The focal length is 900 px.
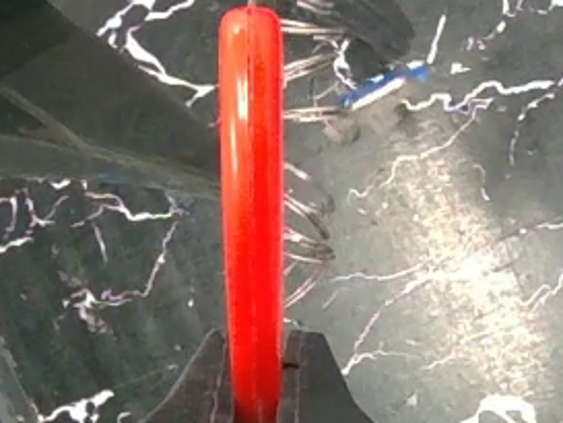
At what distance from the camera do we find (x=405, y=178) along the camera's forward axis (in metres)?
0.33

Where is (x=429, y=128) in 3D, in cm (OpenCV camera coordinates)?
(5.3, -2.9, 31.9)

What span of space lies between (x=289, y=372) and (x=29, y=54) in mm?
135

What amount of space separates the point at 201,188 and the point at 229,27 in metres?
0.15

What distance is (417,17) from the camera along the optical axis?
0.31 meters

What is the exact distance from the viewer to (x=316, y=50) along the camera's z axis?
1.086 ft

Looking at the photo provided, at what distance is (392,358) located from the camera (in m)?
0.34

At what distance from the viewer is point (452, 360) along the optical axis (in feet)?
1.08

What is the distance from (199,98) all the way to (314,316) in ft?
0.32

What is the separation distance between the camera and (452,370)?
12.98 inches

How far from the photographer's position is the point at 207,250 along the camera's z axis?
363mm

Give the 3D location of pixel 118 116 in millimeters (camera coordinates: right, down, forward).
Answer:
(-41, -24, 230)

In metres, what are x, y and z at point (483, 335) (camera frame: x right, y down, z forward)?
(0.074, 0.045, 0.323)

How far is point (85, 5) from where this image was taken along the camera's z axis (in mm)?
367

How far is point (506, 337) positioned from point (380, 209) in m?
0.07

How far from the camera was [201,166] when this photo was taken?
0.790ft
